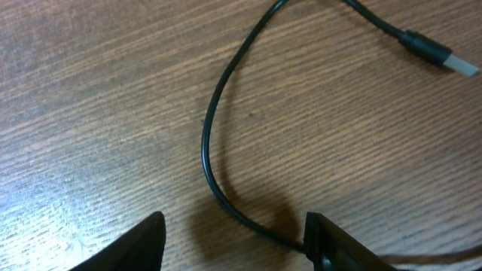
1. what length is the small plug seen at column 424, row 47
3.7 centimetres
